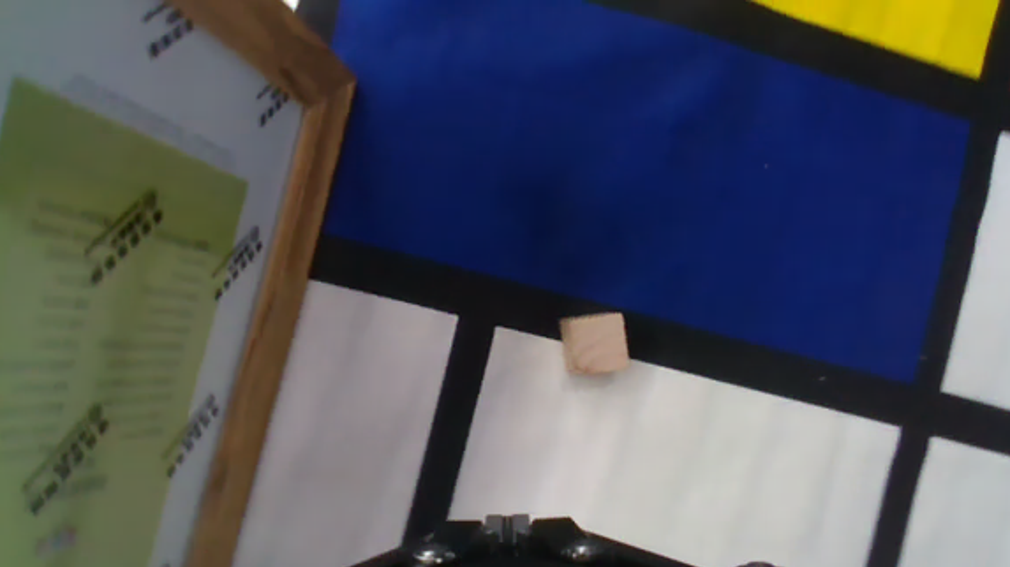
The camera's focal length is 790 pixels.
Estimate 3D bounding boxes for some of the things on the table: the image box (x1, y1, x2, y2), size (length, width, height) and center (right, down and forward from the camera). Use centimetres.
1. small wooden cube: [561, 313, 629, 375]; [3.0, 3.0, 2.6]; [4.7, 3.2, 42.5] cm

